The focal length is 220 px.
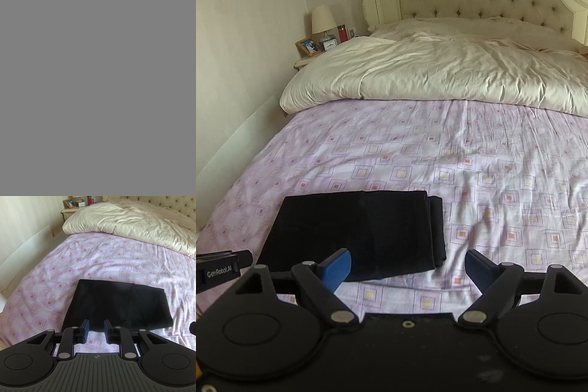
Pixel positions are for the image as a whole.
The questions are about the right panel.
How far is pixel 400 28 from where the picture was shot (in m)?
1.131

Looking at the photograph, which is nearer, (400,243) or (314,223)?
(400,243)

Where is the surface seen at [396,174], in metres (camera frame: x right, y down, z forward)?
(0.010, -0.044, 0.454)

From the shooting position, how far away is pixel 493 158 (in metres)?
0.439

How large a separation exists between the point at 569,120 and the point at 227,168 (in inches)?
65.27

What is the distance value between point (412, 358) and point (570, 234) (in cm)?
40.6

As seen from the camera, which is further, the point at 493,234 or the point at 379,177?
the point at 379,177

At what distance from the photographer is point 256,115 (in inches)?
49.56

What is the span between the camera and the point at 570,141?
45.1 centimetres

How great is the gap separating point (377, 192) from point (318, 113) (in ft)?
1.559

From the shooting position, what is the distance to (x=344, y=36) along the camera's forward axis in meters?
1.404

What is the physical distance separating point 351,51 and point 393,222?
795 millimetres

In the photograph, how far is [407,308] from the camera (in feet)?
0.966

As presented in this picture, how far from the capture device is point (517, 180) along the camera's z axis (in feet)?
1.294

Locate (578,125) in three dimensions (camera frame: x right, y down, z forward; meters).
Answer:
(0.569, -0.223, 0.491)

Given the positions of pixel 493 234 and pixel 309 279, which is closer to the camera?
pixel 309 279

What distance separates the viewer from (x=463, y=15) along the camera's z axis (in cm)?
117.2
